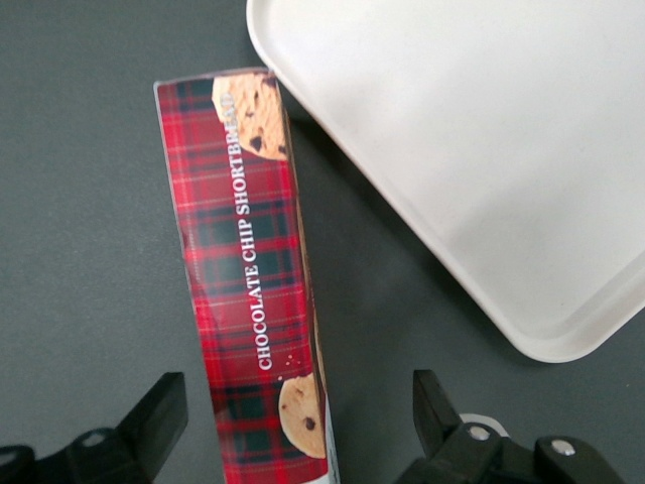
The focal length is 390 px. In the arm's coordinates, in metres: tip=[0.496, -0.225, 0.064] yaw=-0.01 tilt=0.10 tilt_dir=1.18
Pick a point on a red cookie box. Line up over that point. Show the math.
Red cookie box: pixel (250, 283)
Going straight down, the gripper lands at: (296, 372)
Error right in the image ≈ -0.014 m
Error up in the image ≈ 0.043 m
Image right, in the arm's axes = (cos(yaw), sin(yaw)) = (cos(-0.01), sin(-0.01)) = (1.000, -0.010)
Image up, in the arm's axes = (-sin(yaw), cos(yaw)) = (0.010, 1.000)
Move = error right · image right + error up · image up = -0.014 · (1.000, -0.010) + 0.043 · (0.010, 1.000) = (-0.014, 0.043) m
New position = tip + move = (0.496, -0.225) + (-0.014, 0.043) = (0.482, -0.182) m
Distance to move = √((-0.014)² + 0.043²) = 0.045 m
Lined up already (within 0.02 m)? 0.045 ≥ 0.02, so no
